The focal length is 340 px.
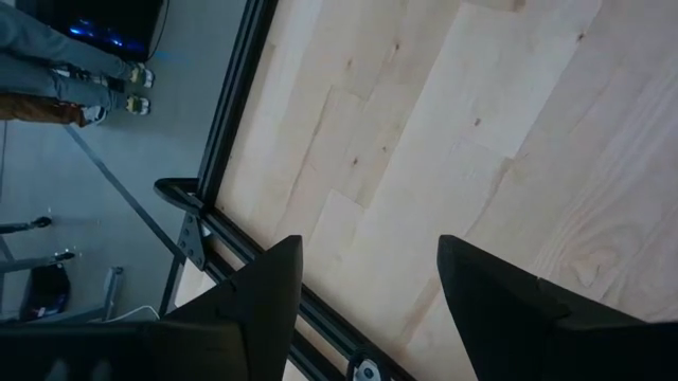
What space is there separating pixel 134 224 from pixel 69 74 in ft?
3.290

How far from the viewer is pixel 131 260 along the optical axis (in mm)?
2401

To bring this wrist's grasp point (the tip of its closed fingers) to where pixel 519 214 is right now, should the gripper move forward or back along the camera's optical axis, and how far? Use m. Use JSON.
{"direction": "forward", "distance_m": 0.149}

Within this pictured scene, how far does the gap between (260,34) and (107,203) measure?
2772 millimetres

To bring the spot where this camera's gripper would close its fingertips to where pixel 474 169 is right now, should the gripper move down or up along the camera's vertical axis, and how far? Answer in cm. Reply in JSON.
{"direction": "up", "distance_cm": 3.9}

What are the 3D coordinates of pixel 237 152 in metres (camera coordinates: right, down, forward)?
(-0.132, -0.052, 0.435)

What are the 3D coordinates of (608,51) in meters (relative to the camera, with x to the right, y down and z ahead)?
(0.177, -0.095, 0.225)

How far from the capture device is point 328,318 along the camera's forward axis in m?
0.347

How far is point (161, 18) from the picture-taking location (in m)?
2.120

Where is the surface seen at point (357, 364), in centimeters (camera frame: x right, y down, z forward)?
(1.5, 16.0, 32.1)

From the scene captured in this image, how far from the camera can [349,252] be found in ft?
1.139

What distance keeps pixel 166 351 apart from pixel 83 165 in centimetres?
349.2

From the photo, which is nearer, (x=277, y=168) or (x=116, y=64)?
(x=277, y=168)

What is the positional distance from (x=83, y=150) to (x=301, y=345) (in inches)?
127.66

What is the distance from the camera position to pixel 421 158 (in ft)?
0.987

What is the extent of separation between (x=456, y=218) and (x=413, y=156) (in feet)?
0.215

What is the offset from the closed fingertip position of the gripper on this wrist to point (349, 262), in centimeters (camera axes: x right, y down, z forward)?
(-0.3, 5.1, 23.8)

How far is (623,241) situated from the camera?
0.738 ft

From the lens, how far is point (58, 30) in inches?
74.19

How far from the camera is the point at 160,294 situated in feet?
7.212

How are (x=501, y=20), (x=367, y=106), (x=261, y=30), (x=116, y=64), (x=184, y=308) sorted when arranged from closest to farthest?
(x=184, y=308) → (x=501, y=20) → (x=367, y=106) → (x=261, y=30) → (x=116, y=64)

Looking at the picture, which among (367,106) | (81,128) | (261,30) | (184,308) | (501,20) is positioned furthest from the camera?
(81,128)

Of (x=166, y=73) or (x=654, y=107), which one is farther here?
(x=166, y=73)

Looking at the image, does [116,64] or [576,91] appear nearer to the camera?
[576,91]

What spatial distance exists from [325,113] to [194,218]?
0.232m

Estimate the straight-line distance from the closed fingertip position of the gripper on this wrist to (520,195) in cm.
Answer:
19.5

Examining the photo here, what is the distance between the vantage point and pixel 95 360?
1.37 inches
